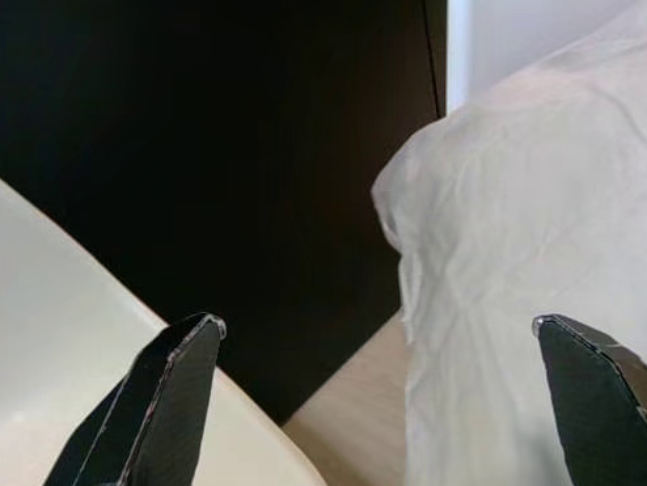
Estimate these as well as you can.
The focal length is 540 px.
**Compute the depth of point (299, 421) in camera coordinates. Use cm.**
87.1 cm

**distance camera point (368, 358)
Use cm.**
92.5 cm

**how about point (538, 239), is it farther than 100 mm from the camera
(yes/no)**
yes

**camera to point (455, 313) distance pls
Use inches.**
10.2 in

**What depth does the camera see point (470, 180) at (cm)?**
30.5 cm

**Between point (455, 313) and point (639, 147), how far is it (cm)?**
11.4 cm

